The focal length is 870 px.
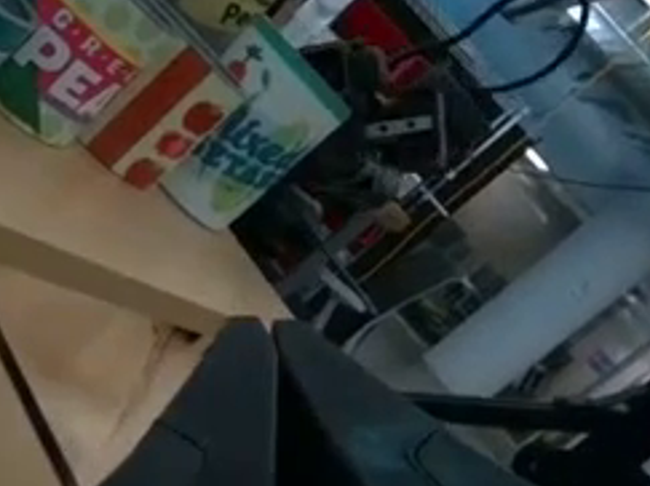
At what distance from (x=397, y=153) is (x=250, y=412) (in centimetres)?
56.7

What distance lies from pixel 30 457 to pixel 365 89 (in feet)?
1.22

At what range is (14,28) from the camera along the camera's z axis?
8.72 inches

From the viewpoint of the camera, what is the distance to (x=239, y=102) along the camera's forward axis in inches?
13.39

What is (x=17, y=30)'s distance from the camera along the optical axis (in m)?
0.22

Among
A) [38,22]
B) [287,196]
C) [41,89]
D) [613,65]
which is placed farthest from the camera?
[613,65]

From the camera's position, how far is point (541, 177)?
5.09 metres

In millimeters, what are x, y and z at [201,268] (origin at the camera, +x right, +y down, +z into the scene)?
(-49, 10, 334)

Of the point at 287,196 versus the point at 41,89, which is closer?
the point at 41,89

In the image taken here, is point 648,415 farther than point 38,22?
Yes

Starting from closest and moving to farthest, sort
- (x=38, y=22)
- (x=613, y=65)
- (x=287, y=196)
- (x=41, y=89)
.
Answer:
1. (x=38, y=22)
2. (x=41, y=89)
3. (x=287, y=196)
4. (x=613, y=65)

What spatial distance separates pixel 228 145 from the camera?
376 millimetres

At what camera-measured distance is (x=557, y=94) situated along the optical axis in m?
5.11

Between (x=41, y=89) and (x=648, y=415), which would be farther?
(x=648, y=415)

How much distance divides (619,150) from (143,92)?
5.14m

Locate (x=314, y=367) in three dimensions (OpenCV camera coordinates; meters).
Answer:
(-0.001, 0.013, 0.089)

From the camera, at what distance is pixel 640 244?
16.867 ft

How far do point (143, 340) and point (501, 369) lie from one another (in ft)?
15.21

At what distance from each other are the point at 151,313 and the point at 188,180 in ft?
0.35

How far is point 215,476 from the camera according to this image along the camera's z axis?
65mm

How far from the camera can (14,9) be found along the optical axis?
247 millimetres

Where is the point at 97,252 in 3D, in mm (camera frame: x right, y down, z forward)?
(-67, 3, 247)

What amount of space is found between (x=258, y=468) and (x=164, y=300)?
0.719 feet
